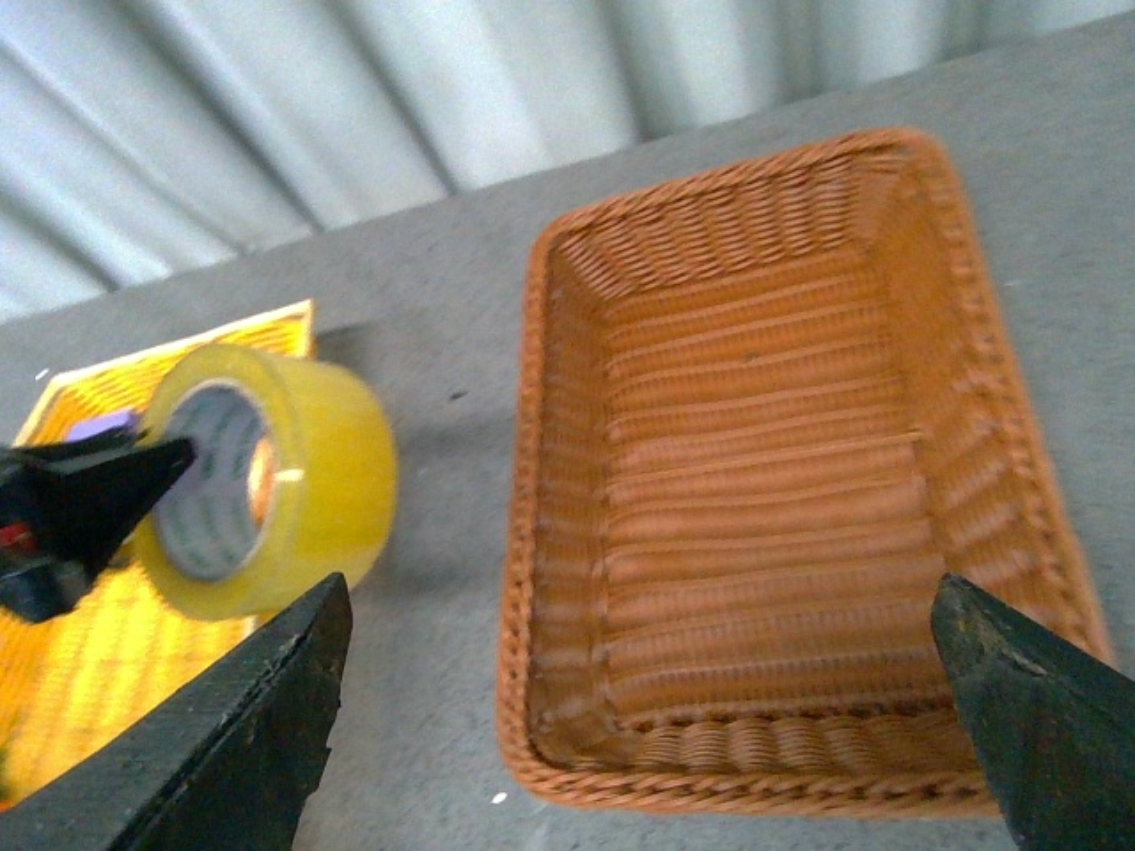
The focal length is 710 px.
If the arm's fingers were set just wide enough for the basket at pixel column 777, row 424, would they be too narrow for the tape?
no
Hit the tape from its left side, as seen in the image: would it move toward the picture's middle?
yes
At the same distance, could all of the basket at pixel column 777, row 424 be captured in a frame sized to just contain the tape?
no
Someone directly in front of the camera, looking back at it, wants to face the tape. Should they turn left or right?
right
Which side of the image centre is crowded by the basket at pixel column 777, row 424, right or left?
right
